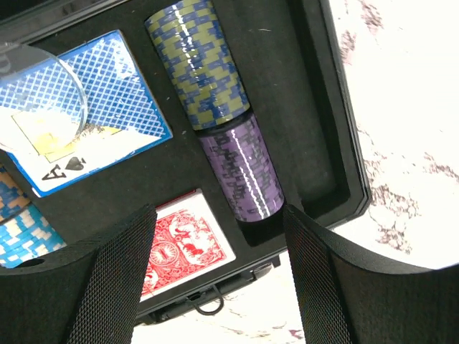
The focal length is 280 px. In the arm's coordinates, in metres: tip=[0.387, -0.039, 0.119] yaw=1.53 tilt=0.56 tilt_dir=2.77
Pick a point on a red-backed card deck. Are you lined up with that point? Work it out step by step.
Red-backed card deck: at (191, 246)
Where the gripper would land: (207, 179)
Offset right in the picture ≈ -0.013 m
Offset up in the picture ≈ -0.052 m
Picture right, in the arm's axes = (cos(yaw), sin(yaw)) = (cos(1.53), sin(1.53)) = (0.041, 0.999)
Picture up, in the arm's axes = (-sin(yaw), cos(yaw)) = (-0.999, 0.041)
Move = offset right * picture right + offset up * picture up = -0.013 * (0.041, 0.999) + (-0.052) * (-0.999, 0.041) = (0.051, -0.015) m
New position = tip + move = (0.387, -0.039) + (0.051, -0.015) = (0.438, -0.054) m
Distance to move = sqrt(0.051^2 + (-0.015)^2) = 0.053 m
Lined up (within 0.02 m)? 0.053 >= 0.02, so no
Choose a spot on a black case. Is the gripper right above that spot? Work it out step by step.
Black case: at (282, 43)
Where the gripper would land: (207, 179)
Offset right in the picture ≈ 0.058 m
Offset up in the picture ≈ 0.088 m
Picture right, in the arm's axes = (cos(yaw), sin(yaw)) = (cos(1.53), sin(1.53)) = (0.041, 0.999)
Picture up, in the arm's axes = (-sin(yaw), cos(yaw)) = (-0.999, 0.041)
Move = offset right * picture right + offset up * picture up = 0.058 * (0.041, 0.999) + 0.088 * (-0.999, 0.041) = (-0.086, 0.062) m
New position = tip + move = (0.387, -0.039) + (-0.086, 0.062) = (0.301, 0.023) m
Distance to move = sqrt((-0.086)^2 + 0.062^2) = 0.106 m
Lined up (within 0.02 m)? 0.106 >= 0.02, so no
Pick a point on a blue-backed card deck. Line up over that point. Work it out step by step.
Blue-backed card deck: at (126, 125)
Where the gripper would land: (207, 179)
Offset right in the picture ≈ -0.048 m
Offset up in the picture ≈ 0.040 m
Picture right, in the arm's axes = (cos(yaw), sin(yaw)) = (cos(1.53), sin(1.53)) = (0.041, 0.999)
Picture up, in the arm's axes = (-sin(yaw), cos(yaw)) = (-0.999, 0.041)
Move = offset right * picture right + offset up * picture up = -0.048 * (0.041, 0.999) + 0.040 * (-0.999, 0.041) = (-0.042, -0.046) m
New position = tip + move = (0.387, -0.039) + (-0.042, -0.046) = (0.345, -0.085) m
Distance to move = sqrt((-0.042)^2 + (-0.046)^2) = 0.062 m
Lined up already (within 0.02 m)? 0.062 >= 0.02, so no
